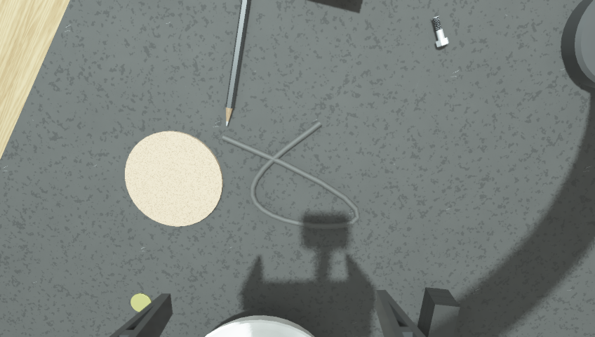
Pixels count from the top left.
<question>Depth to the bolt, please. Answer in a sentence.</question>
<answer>The depth is 30.7 centimeters.</answer>
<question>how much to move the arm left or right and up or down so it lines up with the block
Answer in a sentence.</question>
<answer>Shift it 14.8 centimeters to the right and 13.5 centimeters down.</answer>
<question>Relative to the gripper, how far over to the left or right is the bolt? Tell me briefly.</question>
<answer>About 13.2 centimeters to the right, I think.</answer>
